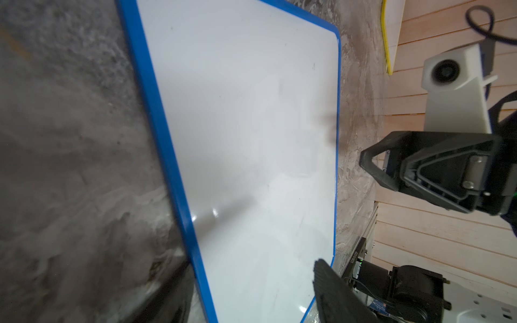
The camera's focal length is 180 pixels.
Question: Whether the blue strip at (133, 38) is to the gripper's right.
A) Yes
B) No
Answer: B

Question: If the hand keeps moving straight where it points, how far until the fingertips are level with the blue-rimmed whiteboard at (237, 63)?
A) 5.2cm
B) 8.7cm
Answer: A

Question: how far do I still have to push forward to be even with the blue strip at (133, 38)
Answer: 1.7cm.

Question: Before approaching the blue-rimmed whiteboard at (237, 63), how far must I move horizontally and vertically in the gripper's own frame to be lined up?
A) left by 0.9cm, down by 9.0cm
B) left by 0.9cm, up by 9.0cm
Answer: B

